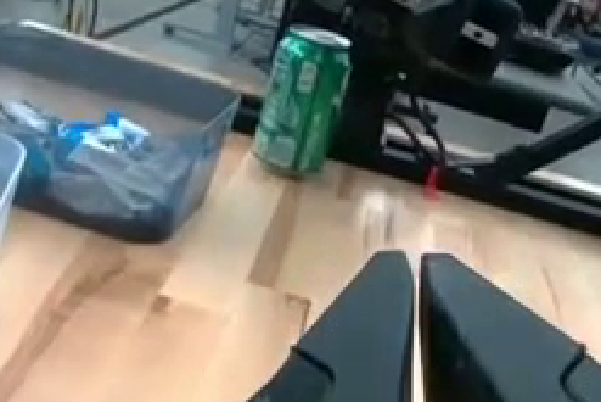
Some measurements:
(1) Not the length, the width: how wide is the green can? A rough figure will do. Tell me briefly.
Solution: 0.06 m, roughly.
(2) what depth is the green can at
A rough figure will do. Tell me briefly.
Solution: That's 0.66 m.
(3) Need the green can's length. A rough figure will do. Tell me briefly.
Solution: Probably 0.13 m.
